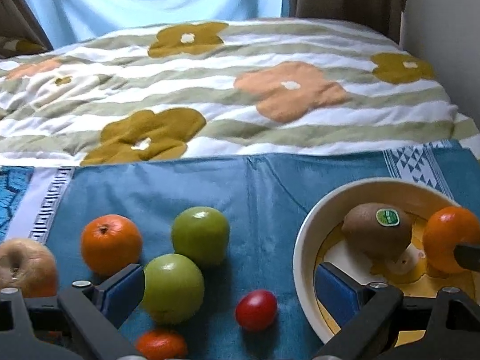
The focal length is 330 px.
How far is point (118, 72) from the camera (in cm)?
96.5
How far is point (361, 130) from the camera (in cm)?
69.4
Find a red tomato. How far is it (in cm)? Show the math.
Position in the image: (256, 312)
Edges: (235, 310), (277, 310)
Apparent size = 277 − 235 = 42 px
Physical size ≈ 3.2 cm
Distance = focal length × physical size / apparent size = 330 × 3.2 / 42 = 25.1 cm
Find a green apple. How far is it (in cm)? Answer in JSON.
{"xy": [174, 288], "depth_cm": 23.4}
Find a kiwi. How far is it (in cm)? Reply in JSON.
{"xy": [379, 230], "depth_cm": 25.7}
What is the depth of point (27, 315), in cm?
7.4
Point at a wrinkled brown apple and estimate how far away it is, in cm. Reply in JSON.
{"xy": [24, 263], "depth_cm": 23.6}
